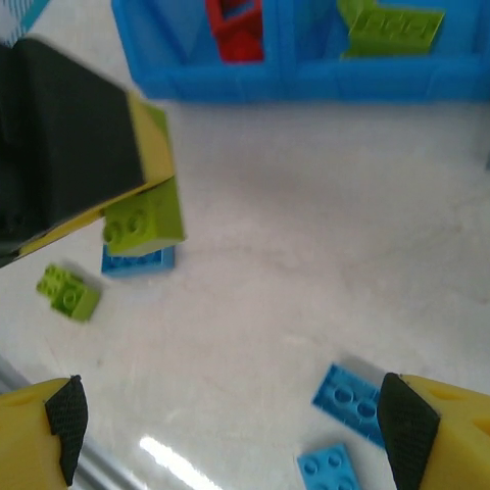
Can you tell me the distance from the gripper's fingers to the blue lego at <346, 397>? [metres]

0.196

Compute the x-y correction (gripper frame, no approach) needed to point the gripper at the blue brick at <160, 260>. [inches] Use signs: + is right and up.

(-2.3, -3.7)

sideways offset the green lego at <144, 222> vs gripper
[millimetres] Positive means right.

-36

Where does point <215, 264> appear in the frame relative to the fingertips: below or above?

above

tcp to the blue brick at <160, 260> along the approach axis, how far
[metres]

0.244

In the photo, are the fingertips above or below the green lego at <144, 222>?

below

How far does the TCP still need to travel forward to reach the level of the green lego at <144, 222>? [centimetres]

9.1

